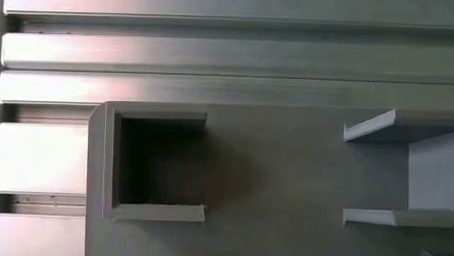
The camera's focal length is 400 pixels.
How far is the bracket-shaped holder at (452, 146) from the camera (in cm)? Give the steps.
True size: about 3.7 cm
Opposite edges: (418, 225), (420, 112)
Size in pixels = sqrt((420 - 418)^2 + (225 - 112)^2) = 113 px
Distance = focal length * true size / size in pixels = 400 * 3.7 / 113 = 13.1 cm
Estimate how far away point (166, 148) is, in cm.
16.9
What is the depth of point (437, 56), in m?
0.176
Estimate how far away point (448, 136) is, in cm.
14.4
